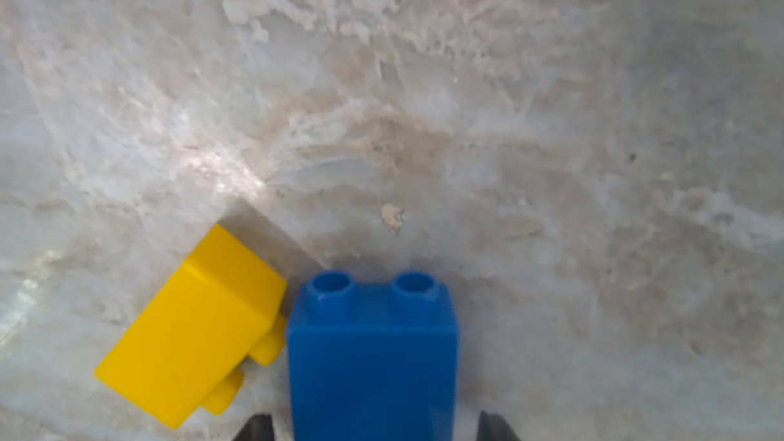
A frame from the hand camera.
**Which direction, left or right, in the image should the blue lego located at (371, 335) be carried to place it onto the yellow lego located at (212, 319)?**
Left.

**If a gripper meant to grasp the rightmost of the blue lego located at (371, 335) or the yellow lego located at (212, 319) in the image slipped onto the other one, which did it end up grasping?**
The yellow lego.

